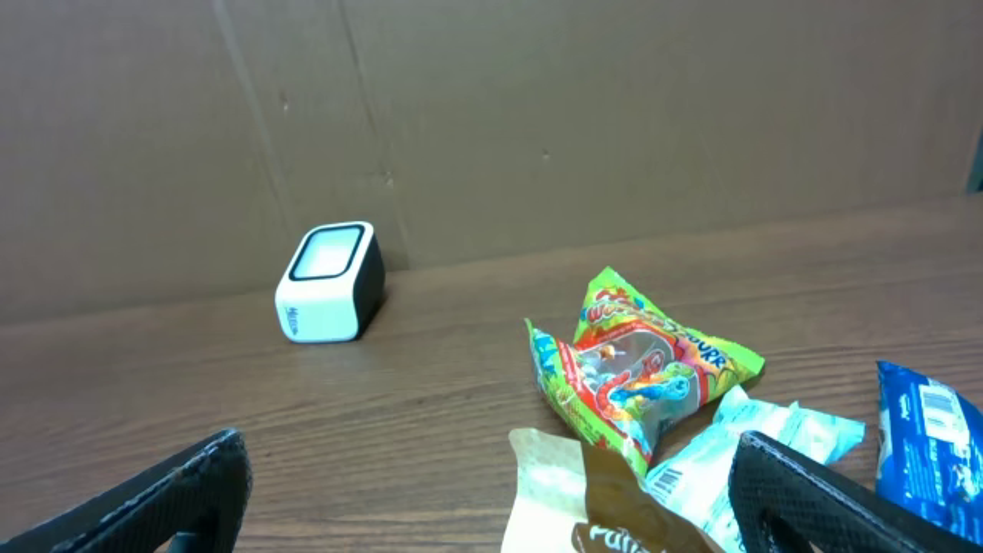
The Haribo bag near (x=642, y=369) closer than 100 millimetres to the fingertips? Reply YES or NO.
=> NO
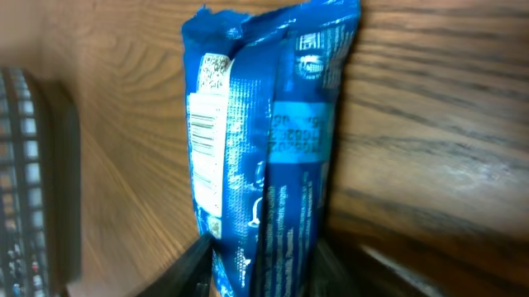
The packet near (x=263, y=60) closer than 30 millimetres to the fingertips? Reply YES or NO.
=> NO
